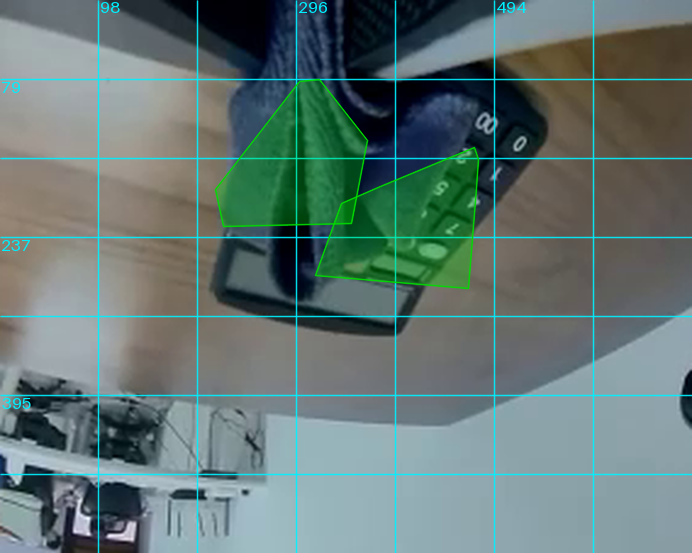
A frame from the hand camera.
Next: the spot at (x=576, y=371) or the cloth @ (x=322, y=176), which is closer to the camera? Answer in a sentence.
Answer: When the spot at (x=576, y=371) and the cloth @ (x=322, y=176) are compared by distance to the camera, the closer is the cloth @ (x=322, y=176).
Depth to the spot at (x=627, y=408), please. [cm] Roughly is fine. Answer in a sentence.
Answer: The estimated depth of the spot at (x=627, y=408) from the camera is 44cm.
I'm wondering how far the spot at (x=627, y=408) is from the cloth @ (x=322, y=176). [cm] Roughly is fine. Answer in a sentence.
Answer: The vector from the cloth @ (x=322, y=176) to the spot at (x=627, y=408) has a length of 57cm.
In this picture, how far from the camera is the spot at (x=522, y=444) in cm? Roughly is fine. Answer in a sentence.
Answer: In camera coordinates, the spot at (x=522, y=444) has a depth of 55cm.
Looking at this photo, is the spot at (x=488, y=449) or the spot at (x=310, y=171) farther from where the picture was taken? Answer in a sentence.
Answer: In this photo, of the spot at (x=488, y=449) and the spot at (x=310, y=171), the more distant one is the spot at (x=488, y=449).
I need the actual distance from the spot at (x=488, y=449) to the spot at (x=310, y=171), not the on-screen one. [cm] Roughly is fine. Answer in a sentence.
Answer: The vector from the spot at (x=488, y=449) to the spot at (x=310, y=171) has a length of 65cm.
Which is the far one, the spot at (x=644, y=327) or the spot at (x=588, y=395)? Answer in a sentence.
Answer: Between the spot at (x=644, y=327) and the spot at (x=588, y=395), the one lying at greater depth is the spot at (x=588, y=395).
